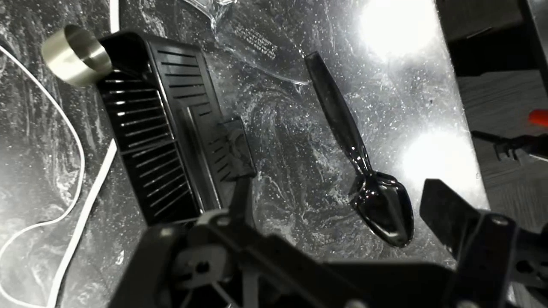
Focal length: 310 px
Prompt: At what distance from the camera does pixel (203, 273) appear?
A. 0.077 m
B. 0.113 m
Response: B

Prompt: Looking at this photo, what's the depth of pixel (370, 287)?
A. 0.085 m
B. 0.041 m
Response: A

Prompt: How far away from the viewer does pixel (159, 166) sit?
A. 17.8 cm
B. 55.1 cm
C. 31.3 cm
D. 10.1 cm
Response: C

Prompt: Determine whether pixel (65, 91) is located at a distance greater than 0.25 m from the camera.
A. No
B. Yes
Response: B

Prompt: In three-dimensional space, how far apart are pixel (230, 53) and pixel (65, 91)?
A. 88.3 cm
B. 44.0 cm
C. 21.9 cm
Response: C

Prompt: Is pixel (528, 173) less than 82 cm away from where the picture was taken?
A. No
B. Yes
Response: A

